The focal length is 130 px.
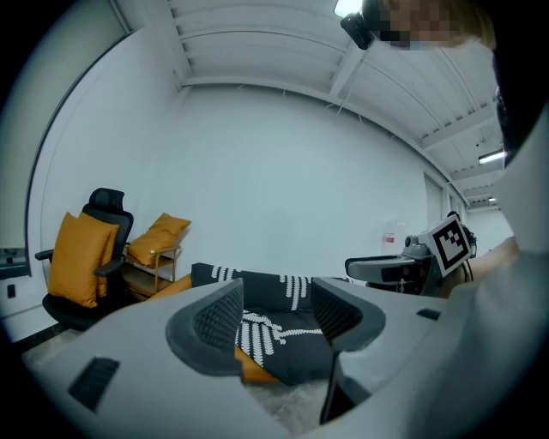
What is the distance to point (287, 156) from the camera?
3.954 feet

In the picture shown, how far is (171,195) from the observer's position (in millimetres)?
1028

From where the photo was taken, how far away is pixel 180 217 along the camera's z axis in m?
1.03

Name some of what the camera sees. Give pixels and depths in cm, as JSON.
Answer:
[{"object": "blanket", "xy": [279, 313], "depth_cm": 91.2}]

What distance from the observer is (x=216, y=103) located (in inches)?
45.64

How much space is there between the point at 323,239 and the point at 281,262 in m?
0.45

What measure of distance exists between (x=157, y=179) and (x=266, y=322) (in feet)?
5.21

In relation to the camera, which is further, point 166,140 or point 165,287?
point 166,140

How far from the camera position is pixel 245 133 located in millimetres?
1174

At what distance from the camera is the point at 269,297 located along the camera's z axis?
0.97 m

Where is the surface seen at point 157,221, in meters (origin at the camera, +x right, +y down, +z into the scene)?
(-1.041, 0.042, 0.898)

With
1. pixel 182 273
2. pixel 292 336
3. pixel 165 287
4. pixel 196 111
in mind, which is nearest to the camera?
pixel 292 336

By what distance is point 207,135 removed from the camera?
111.6 cm

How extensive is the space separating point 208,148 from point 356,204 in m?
1.62

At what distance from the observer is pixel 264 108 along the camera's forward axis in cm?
123.3

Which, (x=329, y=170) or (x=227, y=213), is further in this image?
(x=329, y=170)

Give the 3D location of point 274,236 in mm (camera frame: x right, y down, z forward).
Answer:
(-20, 169, 1116)

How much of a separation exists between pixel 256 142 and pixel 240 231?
0.88 m
